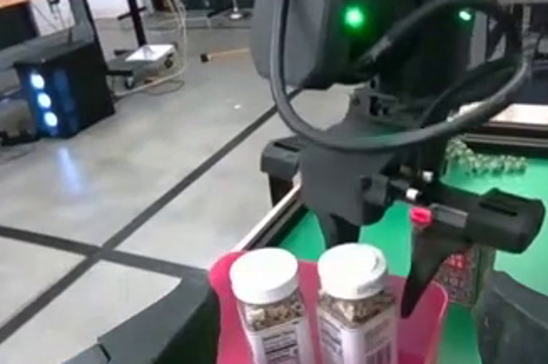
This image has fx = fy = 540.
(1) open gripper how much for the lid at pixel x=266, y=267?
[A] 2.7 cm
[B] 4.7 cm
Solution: [B]
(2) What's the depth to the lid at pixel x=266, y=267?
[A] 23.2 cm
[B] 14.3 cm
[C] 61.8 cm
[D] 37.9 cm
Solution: [D]
